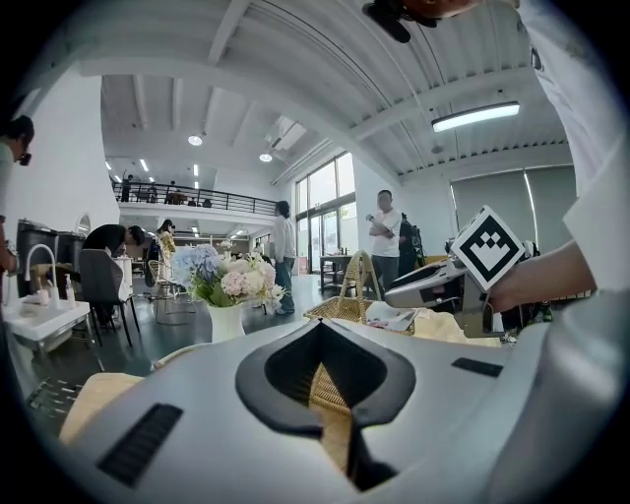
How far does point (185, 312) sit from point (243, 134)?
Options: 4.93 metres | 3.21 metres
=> 4.93 metres
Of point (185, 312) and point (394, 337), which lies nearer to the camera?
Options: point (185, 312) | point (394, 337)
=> point (394, 337)
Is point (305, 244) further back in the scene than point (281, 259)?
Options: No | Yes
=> Yes
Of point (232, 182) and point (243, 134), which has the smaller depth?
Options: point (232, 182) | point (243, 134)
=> point (243, 134)
